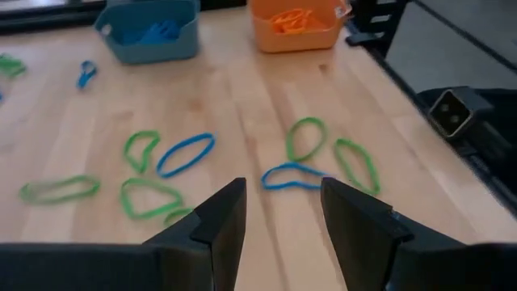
Looking at the gripper, is the orange basket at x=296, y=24 off to its left or its right?
=> right
find the forward offset of the orange basket from the fingertips along the gripper's pointing direction
Give it in cm. Just the number.
=> 37.3
